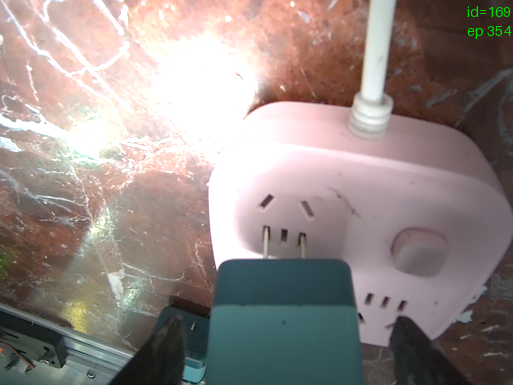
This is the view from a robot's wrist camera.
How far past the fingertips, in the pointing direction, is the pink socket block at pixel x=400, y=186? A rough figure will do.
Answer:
12mm
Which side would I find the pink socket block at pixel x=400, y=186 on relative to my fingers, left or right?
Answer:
Right
